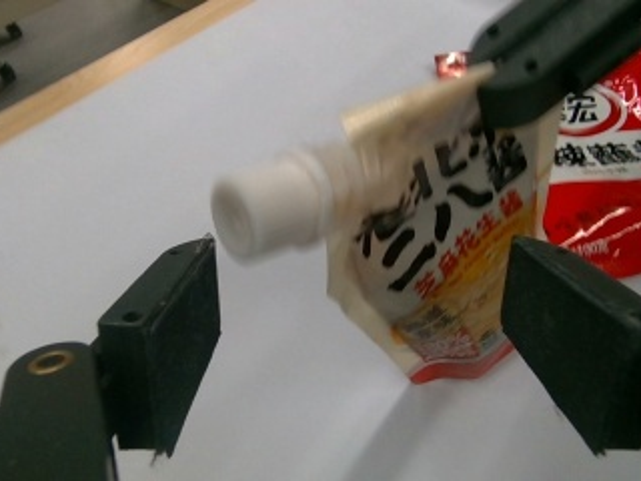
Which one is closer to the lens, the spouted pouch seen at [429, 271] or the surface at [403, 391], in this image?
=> The spouted pouch seen at [429, 271]
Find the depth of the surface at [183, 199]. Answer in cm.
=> Approx. 29.4 centimeters
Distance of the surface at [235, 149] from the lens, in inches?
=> Approx. 12.6 inches
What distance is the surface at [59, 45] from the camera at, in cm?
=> Approx. 169.3 centimeters
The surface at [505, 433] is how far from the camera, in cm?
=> Approx. 19.1 centimeters
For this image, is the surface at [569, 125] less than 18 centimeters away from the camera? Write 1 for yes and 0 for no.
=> 0
